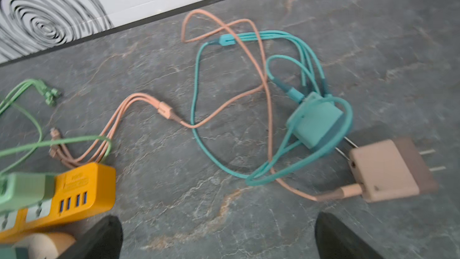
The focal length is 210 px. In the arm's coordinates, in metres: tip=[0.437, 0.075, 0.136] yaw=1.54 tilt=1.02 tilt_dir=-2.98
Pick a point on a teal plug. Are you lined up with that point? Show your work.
Teal plug: pixel (320, 117)
Spot straight below the gripper: (254, 228)
Gap right in the picture: about 0.073 m
Gap up in the picture: about 0.083 m
Picture right, in the arm's axes = (cos(yaw), sin(yaw)) = (cos(1.54), sin(1.54)) = (0.031, 1.000)
Picture up, in the arm's axes = (-sin(yaw), cos(yaw)) = (-1.000, 0.031)
Move = gap right * picture right + gap up * picture up = 0.073 * (0.031, 1.000) + 0.083 * (-1.000, 0.031) = (-0.081, 0.076) m
Target = tip + move = (0.437, 0.075) + (-0.081, 0.076) = (0.356, 0.151) m
Distance to move = sqrt((-0.081)^2 + 0.076^2) = 0.111 m
Lined up (within 0.02 m)? 0.111 >= 0.02, so no
